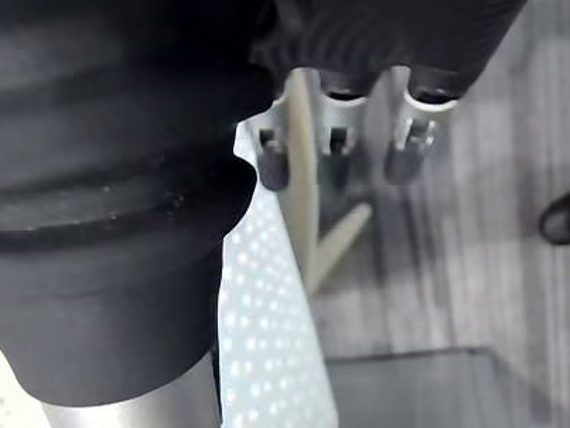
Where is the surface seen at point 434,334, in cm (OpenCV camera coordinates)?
(24.8, 20.0, 67.7)

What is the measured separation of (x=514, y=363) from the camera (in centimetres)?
64.8

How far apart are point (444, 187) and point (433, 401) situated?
301mm

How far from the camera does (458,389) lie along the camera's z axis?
54.6 cm

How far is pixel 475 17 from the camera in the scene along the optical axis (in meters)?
0.080

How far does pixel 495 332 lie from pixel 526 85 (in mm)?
377

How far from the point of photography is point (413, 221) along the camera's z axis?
0.639 meters

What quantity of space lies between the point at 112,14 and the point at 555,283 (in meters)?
0.706

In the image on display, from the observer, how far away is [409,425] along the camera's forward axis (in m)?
0.509

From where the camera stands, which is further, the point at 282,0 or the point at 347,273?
the point at 347,273

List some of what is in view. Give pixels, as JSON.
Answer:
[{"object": "perforated basket wall", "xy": [268, 363]}]

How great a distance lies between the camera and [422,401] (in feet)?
1.796

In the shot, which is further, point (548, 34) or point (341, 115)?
point (548, 34)

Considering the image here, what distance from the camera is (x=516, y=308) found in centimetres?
62.5

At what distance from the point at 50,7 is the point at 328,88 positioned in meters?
0.108

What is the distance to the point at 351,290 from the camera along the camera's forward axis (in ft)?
2.318

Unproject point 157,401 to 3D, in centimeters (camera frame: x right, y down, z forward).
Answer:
(-2.0, 3.1, 7.1)

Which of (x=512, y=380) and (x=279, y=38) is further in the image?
(x=512, y=380)
